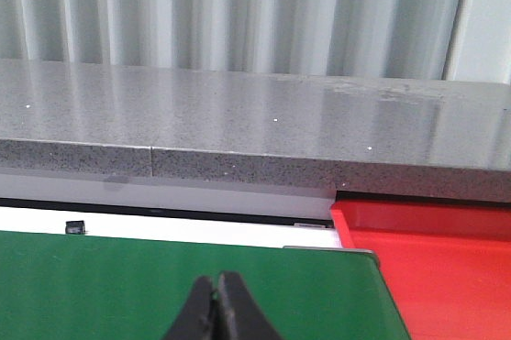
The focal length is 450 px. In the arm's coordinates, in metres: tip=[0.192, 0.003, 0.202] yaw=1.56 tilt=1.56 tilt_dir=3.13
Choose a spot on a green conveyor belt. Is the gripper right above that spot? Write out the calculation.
Green conveyor belt: pixel (77, 304)
Going straight down, the gripper lands: below the picture
Error right in the picture ~ -0.099 m
Error up in the picture ~ 0.162 m
Picture right, in the arm's axes = (cos(yaw), sin(yaw)) = (cos(1.56), sin(1.56)) = (0.011, 1.000)
Picture up, in the arm's axes = (-sin(yaw), cos(yaw)) = (-1.000, 0.011)
Move = error right * picture right + error up * picture up = -0.099 * (0.011, 1.000) + 0.162 * (-1.000, 0.011) = (-0.163, -0.097) m
New position = tip + move = (0.192, 0.003) + (-0.163, -0.097) = (0.029, -0.094) m
Distance to move = sqrt((-0.163)**2 + (-0.097)**2) = 0.190 m
Lined up (within 0.02 m)? 0.190 >= 0.02, so no
